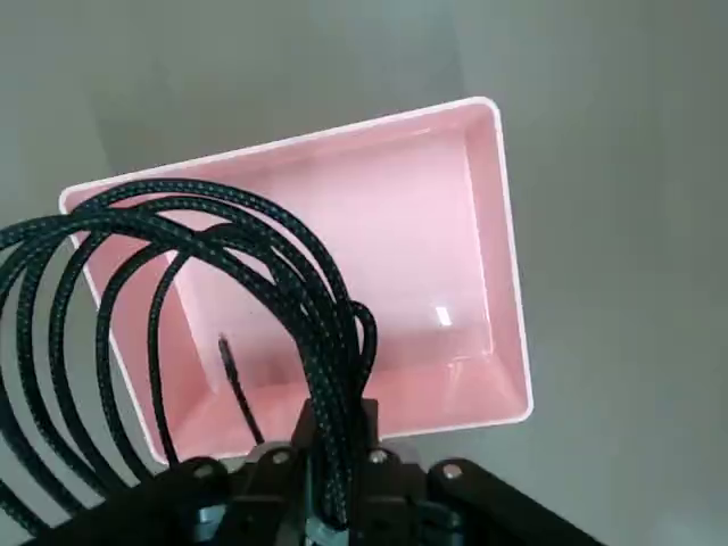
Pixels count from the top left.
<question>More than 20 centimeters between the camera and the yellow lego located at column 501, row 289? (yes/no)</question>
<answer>I don't see the yellow lego anywhere in the frame.</answer>
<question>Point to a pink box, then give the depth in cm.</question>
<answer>column 501, row 284, 34.4 centimeters</answer>
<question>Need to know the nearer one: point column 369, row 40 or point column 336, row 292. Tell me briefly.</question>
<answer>Point column 336, row 292.</answer>
